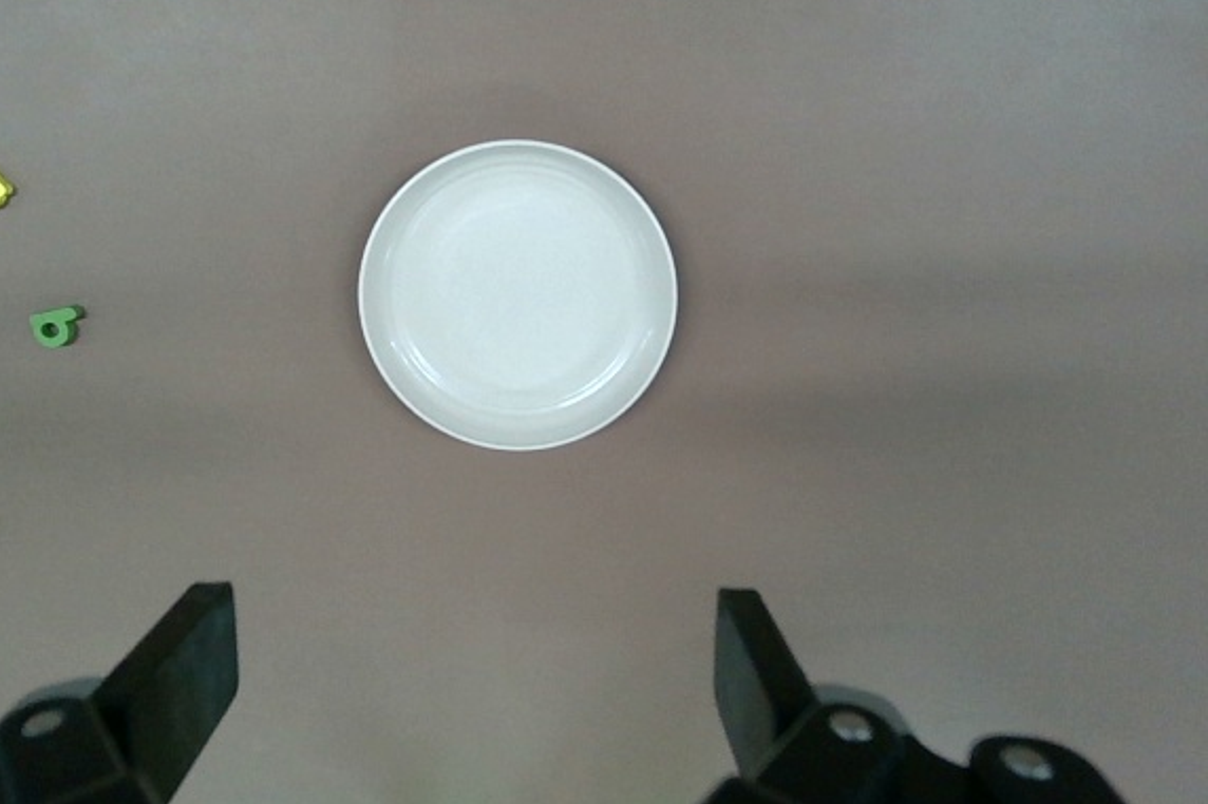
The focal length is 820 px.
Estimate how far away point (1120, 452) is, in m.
0.547
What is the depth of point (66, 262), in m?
0.534
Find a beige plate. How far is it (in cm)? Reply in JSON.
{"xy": [518, 292], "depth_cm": 52.9}
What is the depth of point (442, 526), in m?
0.573
